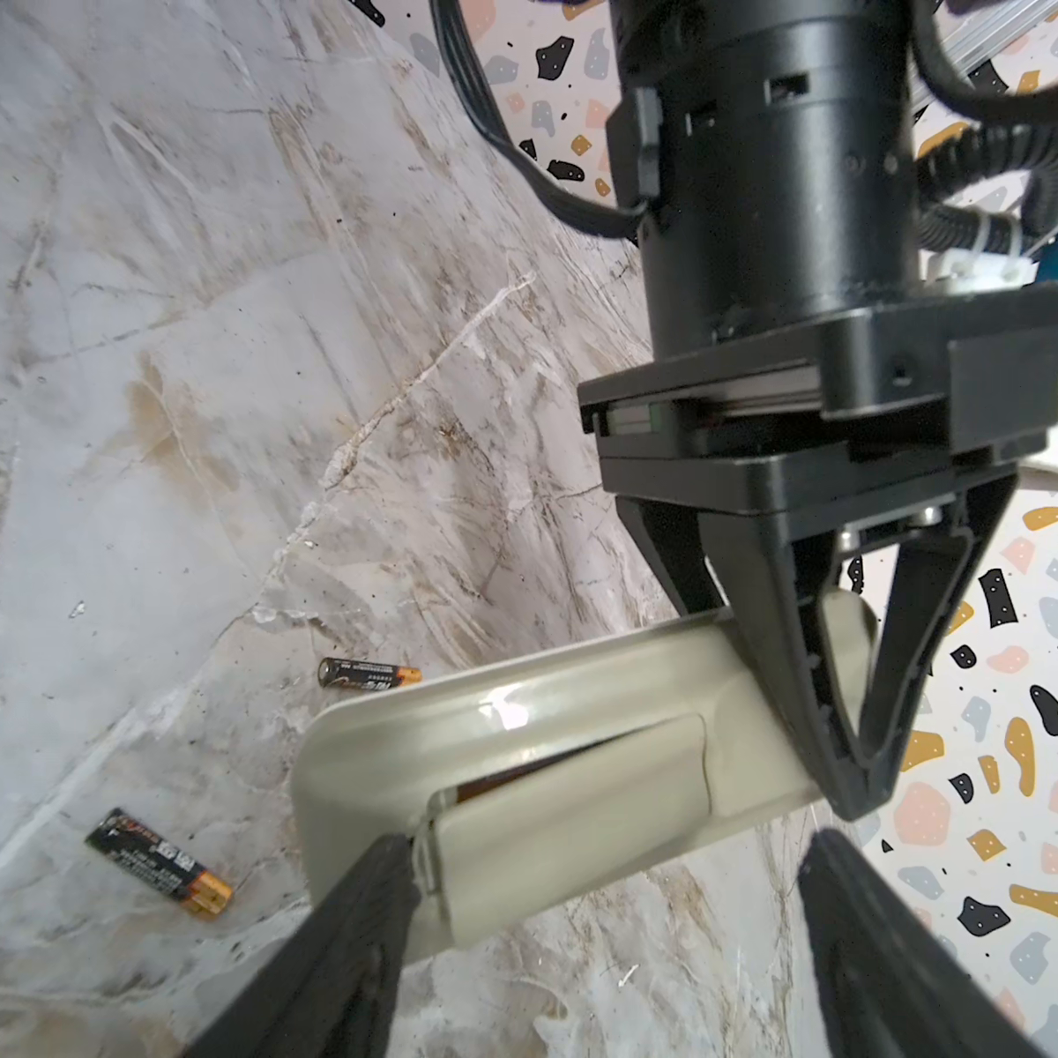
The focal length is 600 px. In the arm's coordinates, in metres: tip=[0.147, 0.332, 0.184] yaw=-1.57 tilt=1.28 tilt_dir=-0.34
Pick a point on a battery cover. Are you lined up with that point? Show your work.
Battery cover: at (565, 812)
Going straight down, the gripper lands at: (498, 882)
Offset right in the picture ≈ 0.007 m
Offset up in the picture ≈ 0.011 m
Picture right, in the arm's axes = (cos(yaw), sin(yaw)) = (cos(-1.57), sin(-1.57)) = (0.001, -1.000)
Picture up, in the arm's axes = (-sin(yaw), cos(yaw)) = (1.000, 0.001)
Move = offset right × picture right + offset up × picture up = 0.007 × (0.001, -1.000) + 0.011 × (1.000, 0.001) = (0.011, -0.007) m
New position = tip + move = (0.147, 0.332) + (0.011, -0.007) = (0.158, 0.325) m
Length of the move = √(0.011² + (-0.007)²) = 0.013 m
Lined up (within 0.02 m)? 0.013 < 0.02, so yes
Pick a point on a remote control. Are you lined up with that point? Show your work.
Remote control: at (556, 706)
Going straight down, the gripper lands at: (498, 882)
Offset right in the picture ≈ -0.002 m
Offset up in the picture ≈ 0.027 m
Picture right, in the arm's axes = (cos(yaw), sin(yaw)) = (cos(-1.57), sin(-1.57)) = (0.001, -1.000)
Picture up, in the arm's axes = (-sin(yaw), cos(yaw)) = (1.000, 0.001)
Move = offset right × picture right + offset up × picture up = -0.002 × (0.001, -1.000) + 0.027 × (1.000, 0.001) = (0.027, 0.002) m
New position = tip + move = (0.147, 0.332) + (0.027, 0.002) = (0.174, 0.334) m
Length of the move = √(0.027² + 0.002²) = 0.027 m
Lined up (within 0.02 m)? 0.027 ≥ 0.02, so no
